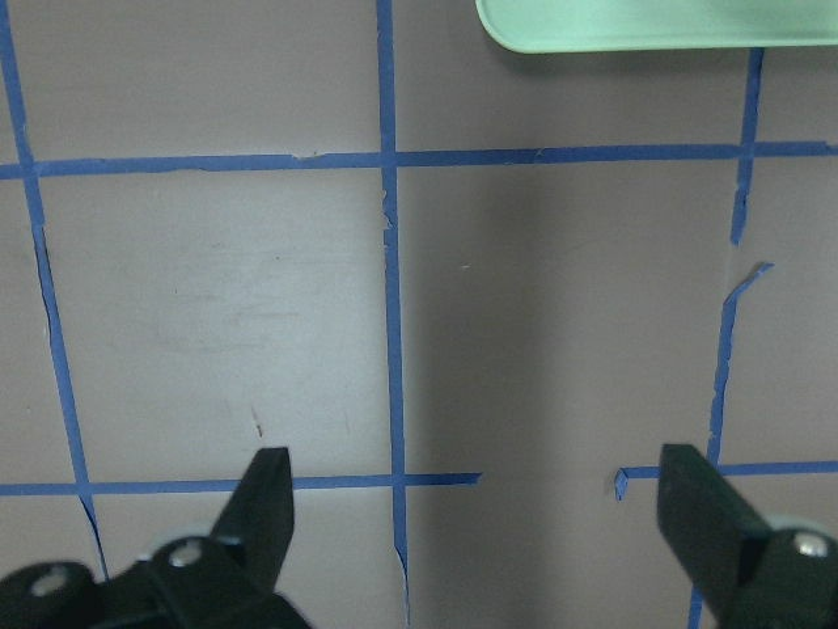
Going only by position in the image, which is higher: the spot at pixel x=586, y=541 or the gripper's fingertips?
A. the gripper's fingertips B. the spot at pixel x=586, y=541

A

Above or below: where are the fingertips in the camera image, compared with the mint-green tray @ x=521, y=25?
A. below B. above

A

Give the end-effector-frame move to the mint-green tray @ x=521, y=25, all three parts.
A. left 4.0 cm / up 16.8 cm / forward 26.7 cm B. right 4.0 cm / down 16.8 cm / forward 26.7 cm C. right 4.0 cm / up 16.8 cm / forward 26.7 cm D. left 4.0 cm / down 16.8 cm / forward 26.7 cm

C

